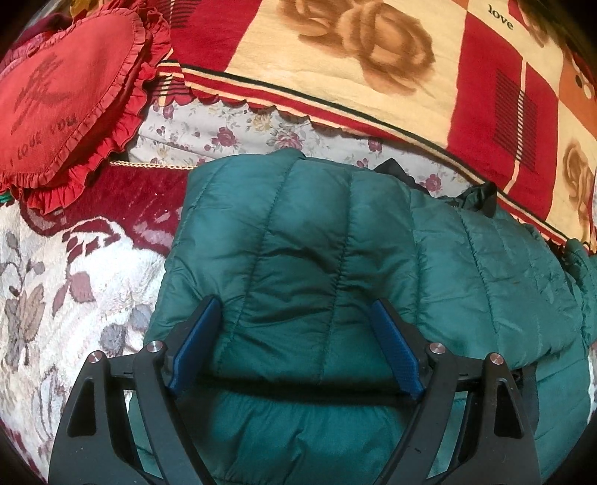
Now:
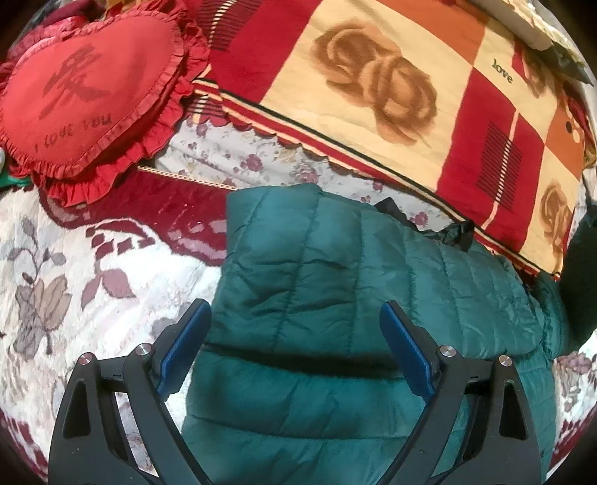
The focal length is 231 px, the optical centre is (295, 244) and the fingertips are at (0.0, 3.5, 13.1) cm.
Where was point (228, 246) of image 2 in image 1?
[175, 236]
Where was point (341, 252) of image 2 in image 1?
[317, 233]
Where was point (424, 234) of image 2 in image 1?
[438, 199]
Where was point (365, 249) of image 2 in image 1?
[355, 226]
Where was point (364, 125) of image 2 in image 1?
[349, 77]
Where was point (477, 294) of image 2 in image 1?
[513, 274]
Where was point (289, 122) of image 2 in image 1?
[259, 85]
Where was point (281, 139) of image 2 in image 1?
[252, 105]
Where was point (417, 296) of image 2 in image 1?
[428, 289]
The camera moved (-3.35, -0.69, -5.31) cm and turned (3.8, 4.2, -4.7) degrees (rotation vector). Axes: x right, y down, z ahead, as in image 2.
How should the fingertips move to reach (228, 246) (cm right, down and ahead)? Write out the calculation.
Same point in image 1: (175, 236)
Lens distortion: too large to triangulate
Estimated depth ≈ 18.6 cm
Right of the camera ≈ -5.6 cm
Down from the camera ≈ 0.2 cm
From the fingertips = (right, down, depth) - fingertips = (-5.6, 0.2, 18.6) - (0.0, 3.5, 13.1) = (-5.6, -3.3, 5.5) cm
Between the fingers? no
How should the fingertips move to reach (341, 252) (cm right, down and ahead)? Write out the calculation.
Same point in image 1: (317, 233)
Lens distortion: small
With the camera's turn undone = (317, 233) rotated by (-3.8, -4.2, 4.7) degrees = (300, 249)
Shift in x = 300 - 341 = -41 px
Pixels from centre = 300 - 295 = 5 px
Depth = (focal length · move right - pixels from centre · move ahead) / shift = (231 · (-3.35) - 5 · (-5.31)) / (-41) = (-773.85 - (-26.55)) / (-41) = -747.3 / (-41) = 18.2 cm
Right of the camera = (x - centre x) · depth / focal length = (341 - 295) · 18.2 / 231 = 3.6 cm
Down from the camera = (y - centre y) · depth / focal length = (252 - 244) · 18.2 / 231 = 0.6 cm
From the fingertips = (right, down, depth) - fingertips = (3.6, 0.6, 18.2) - (0.0, 3.5, 13.1) = (3.6, -2.9, 5.1) cm
Between the fingers? no
